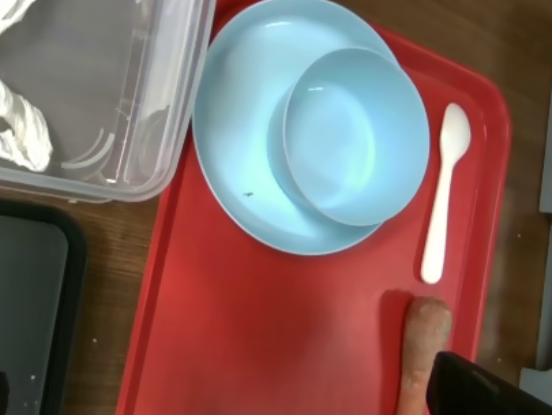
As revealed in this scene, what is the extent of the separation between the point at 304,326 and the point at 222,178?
131 millimetres

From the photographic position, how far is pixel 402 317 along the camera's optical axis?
1.264 feet

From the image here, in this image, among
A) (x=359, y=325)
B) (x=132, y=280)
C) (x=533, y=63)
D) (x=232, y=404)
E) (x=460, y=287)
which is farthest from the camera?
(x=533, y=63)

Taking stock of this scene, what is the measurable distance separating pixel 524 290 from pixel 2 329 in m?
0.452

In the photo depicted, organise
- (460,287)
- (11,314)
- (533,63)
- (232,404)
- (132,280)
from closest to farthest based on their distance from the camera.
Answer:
(11,314), (132,280), (232,404), (460,287), (533,63)

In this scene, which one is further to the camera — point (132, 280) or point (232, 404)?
point (232, 404)

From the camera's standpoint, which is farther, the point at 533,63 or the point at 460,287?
the point at 533,63

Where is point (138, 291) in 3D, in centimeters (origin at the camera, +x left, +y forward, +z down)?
(9.2, 28.5, 5.6)

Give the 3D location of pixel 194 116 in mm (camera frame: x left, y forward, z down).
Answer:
(54, 286, -59)

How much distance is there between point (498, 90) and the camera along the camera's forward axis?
0.420 m

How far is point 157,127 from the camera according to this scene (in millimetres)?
215

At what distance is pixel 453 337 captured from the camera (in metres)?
0.410

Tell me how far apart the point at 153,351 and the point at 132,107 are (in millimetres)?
164

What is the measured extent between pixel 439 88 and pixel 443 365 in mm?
355

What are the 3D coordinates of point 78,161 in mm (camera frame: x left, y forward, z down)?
(125, 267, -29)

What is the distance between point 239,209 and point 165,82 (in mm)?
111

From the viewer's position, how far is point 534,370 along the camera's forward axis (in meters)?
0.445

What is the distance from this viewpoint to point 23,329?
0.250 meters

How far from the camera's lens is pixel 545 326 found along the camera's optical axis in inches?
18.07

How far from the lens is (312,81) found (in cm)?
34.0

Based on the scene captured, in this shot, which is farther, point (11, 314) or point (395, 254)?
point (395, 254)

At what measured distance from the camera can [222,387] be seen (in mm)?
310

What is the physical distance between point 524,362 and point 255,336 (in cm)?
28.9
